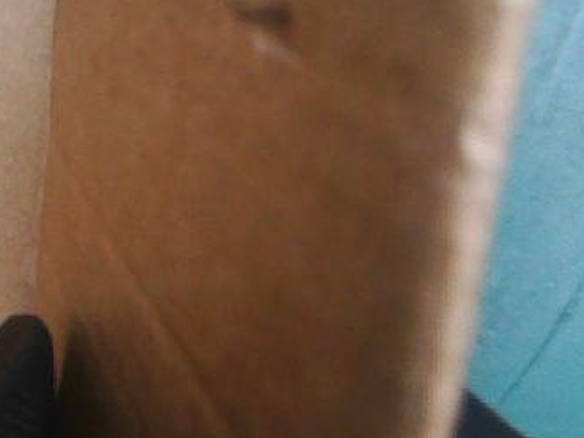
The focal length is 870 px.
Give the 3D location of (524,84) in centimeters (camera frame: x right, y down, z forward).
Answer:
(3.9, -2.3, 15.5)

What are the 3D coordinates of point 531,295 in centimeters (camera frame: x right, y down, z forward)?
(4.2, 1.3, 16.5)

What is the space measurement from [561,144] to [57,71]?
88 millimetres

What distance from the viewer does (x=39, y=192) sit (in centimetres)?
15.7

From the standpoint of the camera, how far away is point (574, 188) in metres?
0.159

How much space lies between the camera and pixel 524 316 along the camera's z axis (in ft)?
0.543

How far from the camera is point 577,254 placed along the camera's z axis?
163 millimetres

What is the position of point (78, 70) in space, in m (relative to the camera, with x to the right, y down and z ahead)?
(-0.034, -0.024, 0.135)

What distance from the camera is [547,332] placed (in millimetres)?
166

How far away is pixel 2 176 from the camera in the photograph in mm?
156

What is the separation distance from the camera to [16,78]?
0.497 feet

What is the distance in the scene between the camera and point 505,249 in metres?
0.162

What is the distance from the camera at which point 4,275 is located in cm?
16.1
